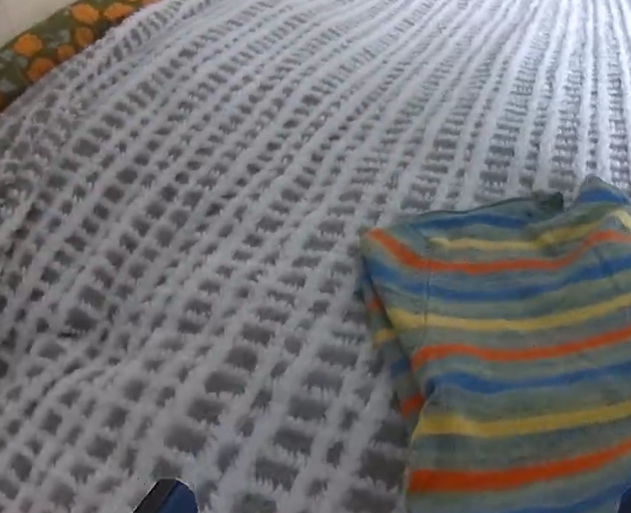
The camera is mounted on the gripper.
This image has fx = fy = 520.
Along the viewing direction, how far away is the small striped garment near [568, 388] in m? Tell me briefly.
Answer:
It's 0.180 m away.
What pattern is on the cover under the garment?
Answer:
It has a grid-like pattern of raised, fluffy white lines with grey gaps between them.
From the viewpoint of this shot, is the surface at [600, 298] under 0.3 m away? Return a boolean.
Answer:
true
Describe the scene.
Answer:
A striped garment lies toward the right on a fluffy white and grey cover. Part of a green and orange patterned fabric shows in the top left corner, and dark gripper tips peek in at the bottom edge.
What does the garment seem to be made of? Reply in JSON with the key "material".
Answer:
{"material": "knitted fabric"}
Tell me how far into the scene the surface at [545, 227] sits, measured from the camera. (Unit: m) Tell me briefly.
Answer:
The camera is 0.260 m from the surface at [545, 227].
